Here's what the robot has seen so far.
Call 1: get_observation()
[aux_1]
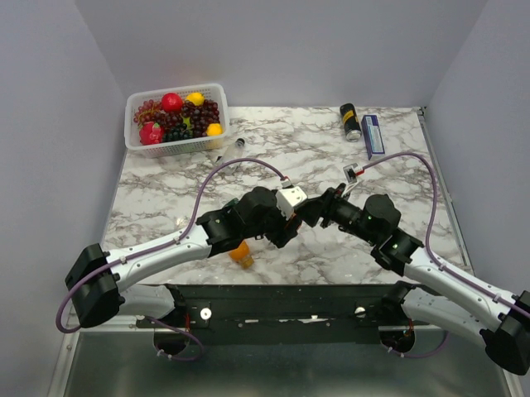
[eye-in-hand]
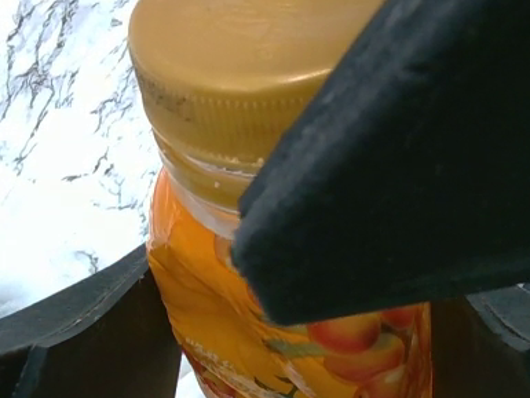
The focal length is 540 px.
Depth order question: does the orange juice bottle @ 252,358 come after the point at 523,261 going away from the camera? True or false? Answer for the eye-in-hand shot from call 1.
true

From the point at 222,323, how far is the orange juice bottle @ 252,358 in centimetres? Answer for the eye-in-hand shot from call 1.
0.8 centimetres

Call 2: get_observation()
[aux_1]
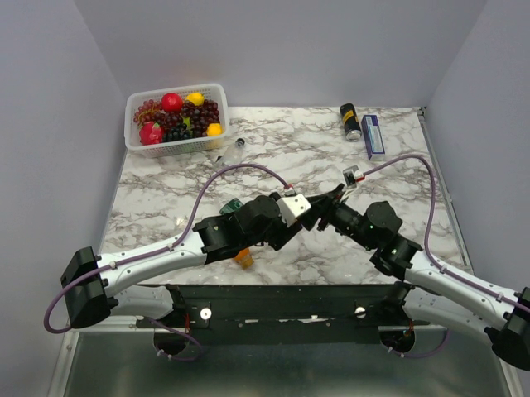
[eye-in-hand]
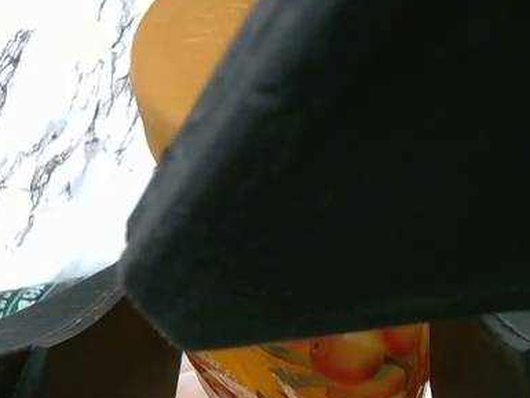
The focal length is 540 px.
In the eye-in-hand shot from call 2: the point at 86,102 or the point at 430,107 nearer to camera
the point at 430,107

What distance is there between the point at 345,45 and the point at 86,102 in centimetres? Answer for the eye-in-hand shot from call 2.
35.4 centimetres

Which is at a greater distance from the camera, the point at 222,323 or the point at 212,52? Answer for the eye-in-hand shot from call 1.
the point at 222,323

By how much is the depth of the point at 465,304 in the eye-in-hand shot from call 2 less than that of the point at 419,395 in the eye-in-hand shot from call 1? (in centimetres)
7.2 centimetres

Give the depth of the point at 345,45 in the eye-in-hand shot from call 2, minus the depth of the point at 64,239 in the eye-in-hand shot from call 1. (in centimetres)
-27.7 centimetres

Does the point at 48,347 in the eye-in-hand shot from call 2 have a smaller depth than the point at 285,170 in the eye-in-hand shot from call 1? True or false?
false

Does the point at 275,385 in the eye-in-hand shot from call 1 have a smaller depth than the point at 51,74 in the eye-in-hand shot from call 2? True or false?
true

